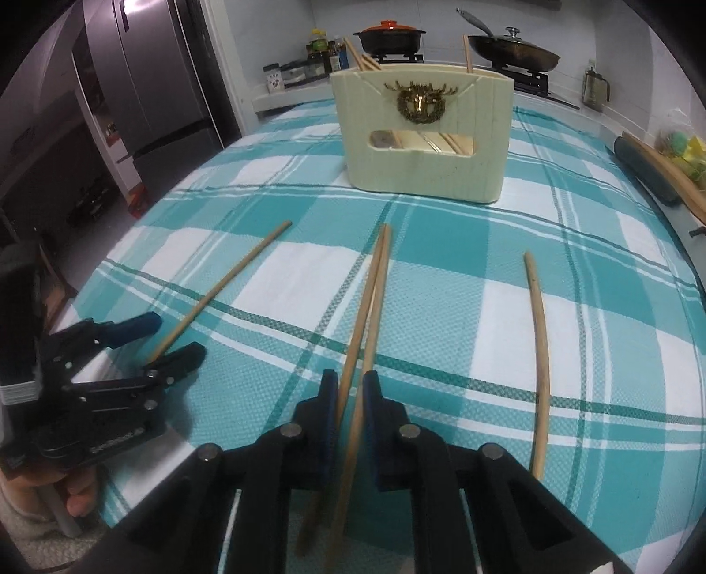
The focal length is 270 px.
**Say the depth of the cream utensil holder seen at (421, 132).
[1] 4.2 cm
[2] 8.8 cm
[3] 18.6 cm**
[3]

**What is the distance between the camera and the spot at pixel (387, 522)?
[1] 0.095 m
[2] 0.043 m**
[1]

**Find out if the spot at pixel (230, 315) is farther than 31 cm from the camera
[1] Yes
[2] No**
[2]

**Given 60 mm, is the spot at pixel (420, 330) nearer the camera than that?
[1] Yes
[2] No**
[2]

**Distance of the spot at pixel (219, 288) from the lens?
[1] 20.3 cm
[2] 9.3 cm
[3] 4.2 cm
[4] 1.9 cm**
[1]

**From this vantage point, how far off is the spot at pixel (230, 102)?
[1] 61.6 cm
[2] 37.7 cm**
[1]

